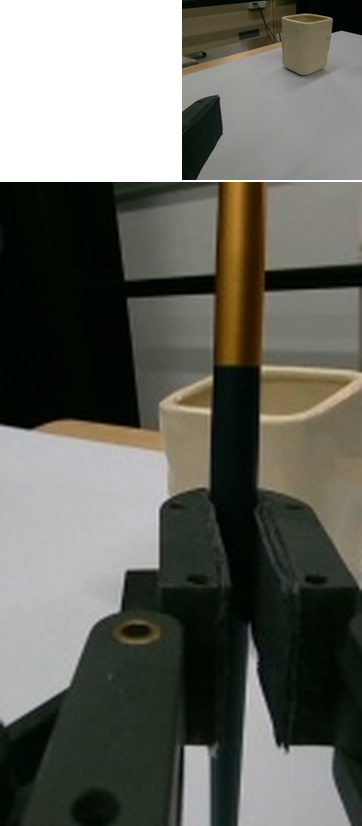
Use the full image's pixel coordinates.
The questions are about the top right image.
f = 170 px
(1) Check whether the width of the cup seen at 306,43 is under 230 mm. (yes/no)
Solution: yes
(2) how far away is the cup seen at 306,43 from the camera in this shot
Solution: 306 mm
